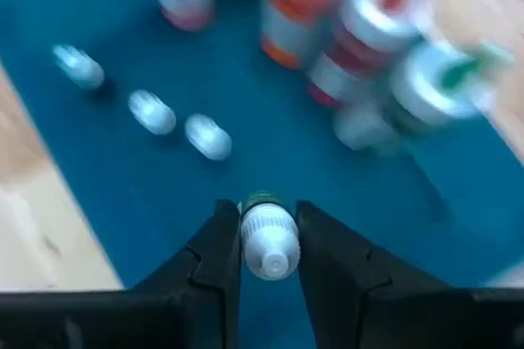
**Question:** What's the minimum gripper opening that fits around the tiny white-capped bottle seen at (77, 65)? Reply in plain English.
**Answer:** I'd put it at 0.016 meters.

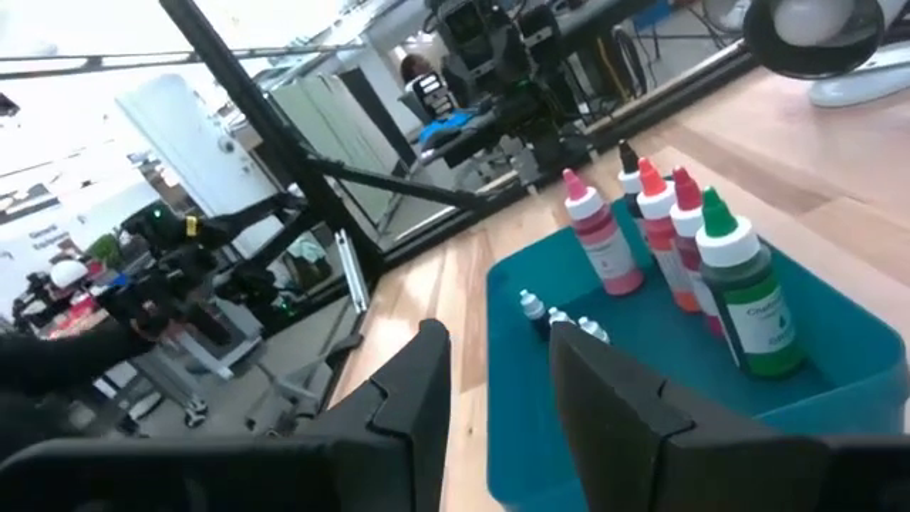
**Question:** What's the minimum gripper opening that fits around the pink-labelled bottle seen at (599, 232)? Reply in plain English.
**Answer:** I'd put it at 0.033 meters.

